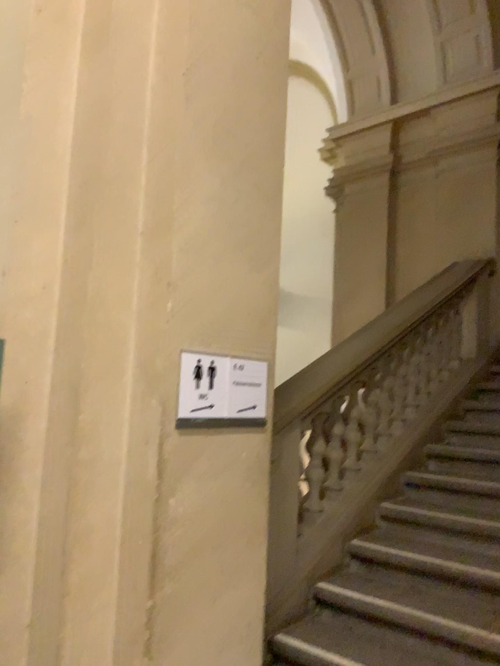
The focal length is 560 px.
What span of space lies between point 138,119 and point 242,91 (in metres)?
0.42

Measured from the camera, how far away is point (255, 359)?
2.01m

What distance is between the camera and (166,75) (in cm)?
184

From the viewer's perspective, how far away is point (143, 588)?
1.63 m

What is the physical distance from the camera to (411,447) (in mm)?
3727

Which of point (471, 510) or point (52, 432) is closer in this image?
point (52, 432)

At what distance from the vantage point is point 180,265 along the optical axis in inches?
69.1

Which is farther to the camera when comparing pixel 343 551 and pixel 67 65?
pixel 343 551

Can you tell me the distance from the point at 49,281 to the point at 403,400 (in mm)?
2918

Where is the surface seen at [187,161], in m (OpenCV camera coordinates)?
(-0.20, -0.55, 1.80)

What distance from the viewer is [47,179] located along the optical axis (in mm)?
1775

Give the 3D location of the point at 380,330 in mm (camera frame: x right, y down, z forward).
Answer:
(881, -5, 3812)

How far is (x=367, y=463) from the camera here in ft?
11.5

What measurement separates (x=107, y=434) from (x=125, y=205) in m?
0.73

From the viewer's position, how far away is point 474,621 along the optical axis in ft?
7.88

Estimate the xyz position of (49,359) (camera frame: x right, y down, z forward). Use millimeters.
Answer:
(-635, 88, 1760)

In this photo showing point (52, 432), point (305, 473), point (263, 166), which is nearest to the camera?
point (52, 432)

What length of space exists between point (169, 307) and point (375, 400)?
2.32m

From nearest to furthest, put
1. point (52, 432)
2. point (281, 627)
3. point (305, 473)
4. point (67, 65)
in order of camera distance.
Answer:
point (52, 432) < point (67, 65) < point (281, 627) < point (305, 473)

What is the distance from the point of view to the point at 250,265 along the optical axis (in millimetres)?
2008

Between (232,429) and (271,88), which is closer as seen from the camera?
(232,429)

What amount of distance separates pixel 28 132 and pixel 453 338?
3795 millimetres

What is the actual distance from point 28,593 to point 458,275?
12.8 ft
